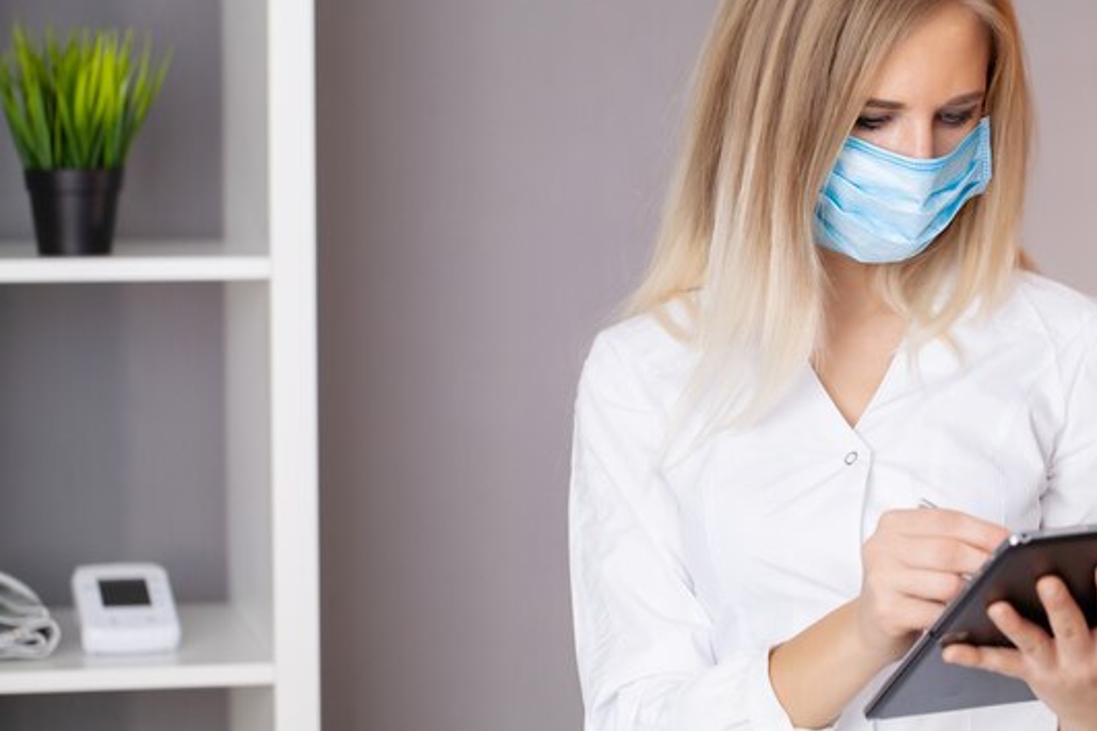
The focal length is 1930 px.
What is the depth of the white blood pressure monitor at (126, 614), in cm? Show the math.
Edges: (74, 606), (176, 607)
True size ≈ 12.8 cm
Size in the image = sqrt((176 - 74)^2 + (607 - 606)^2) = 102 px
Depth = focal length * true size / size in the image = 1930 * 12.8 / 102 = 242.2 cm
